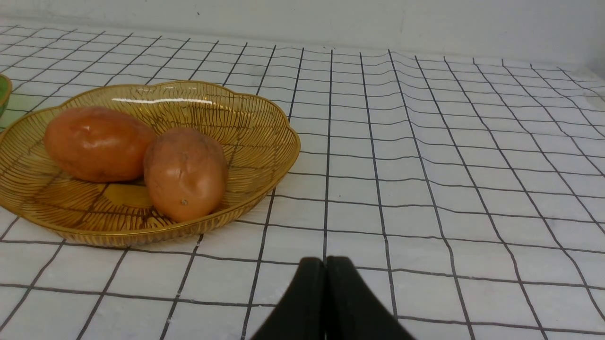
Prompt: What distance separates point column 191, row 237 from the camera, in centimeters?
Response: 32.6 cm

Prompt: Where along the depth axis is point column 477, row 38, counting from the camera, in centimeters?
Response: 70.6 cm

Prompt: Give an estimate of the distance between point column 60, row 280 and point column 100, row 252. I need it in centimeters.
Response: 3.1 cm

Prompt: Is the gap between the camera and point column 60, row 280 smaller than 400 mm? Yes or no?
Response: yes

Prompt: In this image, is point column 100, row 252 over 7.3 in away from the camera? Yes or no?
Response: yes

